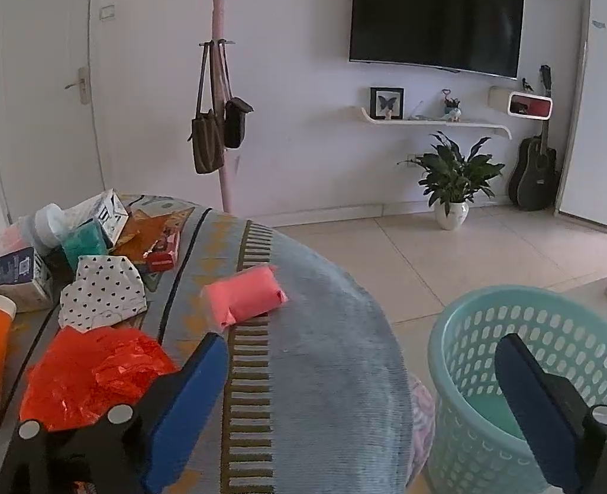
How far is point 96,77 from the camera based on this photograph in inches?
58.29

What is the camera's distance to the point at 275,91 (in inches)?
66.42

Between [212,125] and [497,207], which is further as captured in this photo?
[497,207]

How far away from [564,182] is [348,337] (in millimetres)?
2460

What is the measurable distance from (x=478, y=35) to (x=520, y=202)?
114.8cm

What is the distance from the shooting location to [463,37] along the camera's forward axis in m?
1.597

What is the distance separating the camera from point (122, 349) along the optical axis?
0.193 meters

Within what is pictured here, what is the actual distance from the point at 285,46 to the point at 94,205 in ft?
5.131

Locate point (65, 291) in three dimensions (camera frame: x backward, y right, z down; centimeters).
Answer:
(-28.4, -22.4, 4.1)

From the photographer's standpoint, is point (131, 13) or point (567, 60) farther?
point (567, 60)

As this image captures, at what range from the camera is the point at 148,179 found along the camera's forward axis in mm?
1795

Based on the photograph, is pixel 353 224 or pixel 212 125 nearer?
pixel 212 125

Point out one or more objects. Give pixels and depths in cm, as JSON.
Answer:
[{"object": "potted plant", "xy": [452, 179], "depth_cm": 173.3}, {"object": "teal basket", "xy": [471, 442], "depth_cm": 27.0}, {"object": "coat stand", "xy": [222, 55], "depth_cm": 137.6}]

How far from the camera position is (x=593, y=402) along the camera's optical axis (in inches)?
12.60

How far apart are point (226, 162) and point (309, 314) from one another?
5.458ft

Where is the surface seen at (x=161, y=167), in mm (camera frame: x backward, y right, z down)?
(-1777, -753, -403)

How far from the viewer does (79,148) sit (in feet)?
5.359

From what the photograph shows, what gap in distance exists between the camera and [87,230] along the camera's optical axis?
0.302 metres
